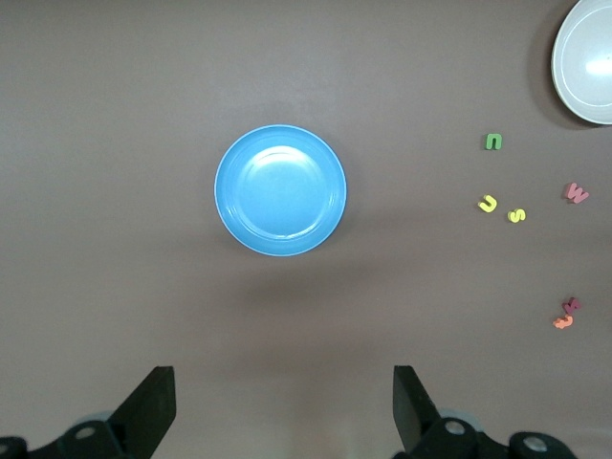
The span of the blue plate at pixel 279,182 from edge to edge is 19.7 cm.
